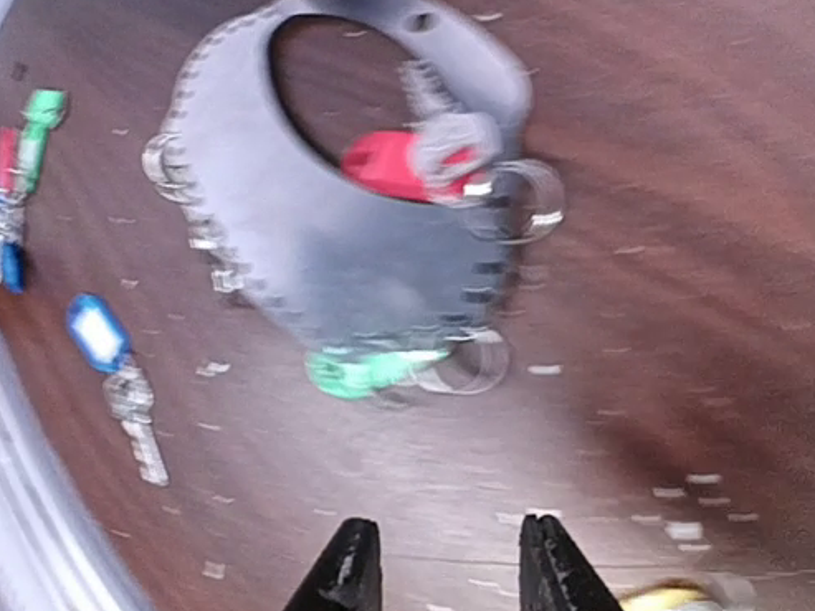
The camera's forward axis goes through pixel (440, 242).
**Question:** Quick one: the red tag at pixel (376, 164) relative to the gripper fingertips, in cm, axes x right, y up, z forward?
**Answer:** (-2.3, 8.0, 9.3)

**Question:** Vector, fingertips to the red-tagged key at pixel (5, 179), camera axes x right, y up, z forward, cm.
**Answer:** (-29.1, 9.6, 20.4)

